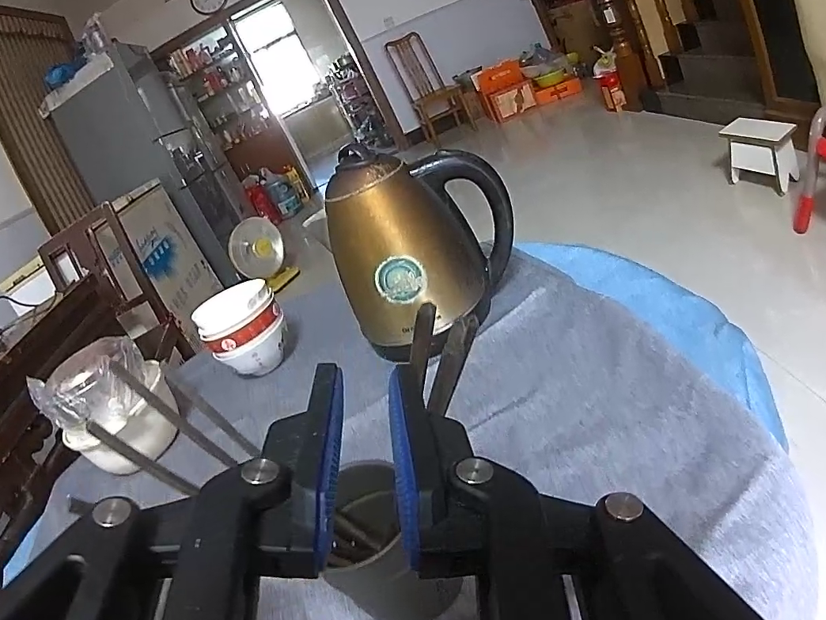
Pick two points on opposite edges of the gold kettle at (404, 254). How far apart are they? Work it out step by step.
Actual span: about 20.4 cm
Edge pixels: (331, 249), (507, 261)
Span in pixels = sqrt((507 - 331)^2 + (261 - 249)^2) = 176 px
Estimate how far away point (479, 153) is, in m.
3.437
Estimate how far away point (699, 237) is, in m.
1.368
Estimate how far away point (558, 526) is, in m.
0.065
